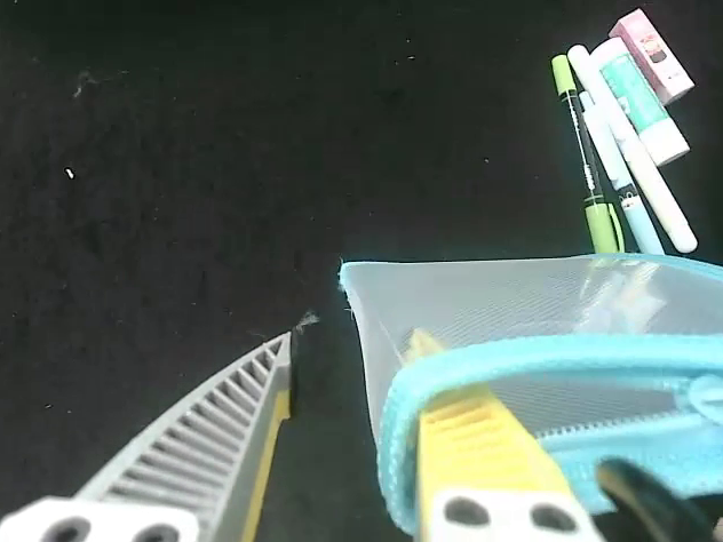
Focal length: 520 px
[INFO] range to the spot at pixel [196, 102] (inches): 13.4
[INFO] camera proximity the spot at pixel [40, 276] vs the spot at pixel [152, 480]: spot at pixel [152, 480]
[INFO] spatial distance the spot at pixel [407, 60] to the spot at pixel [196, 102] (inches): 5.6
